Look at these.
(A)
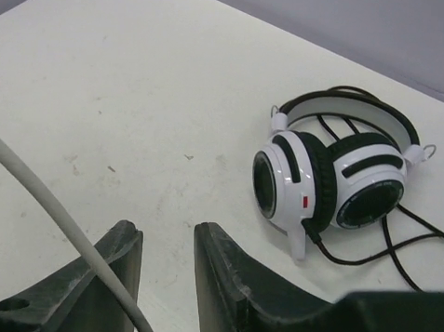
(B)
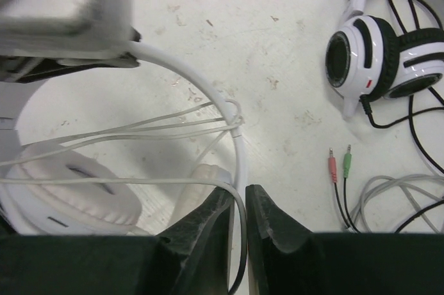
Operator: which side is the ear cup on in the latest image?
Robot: right
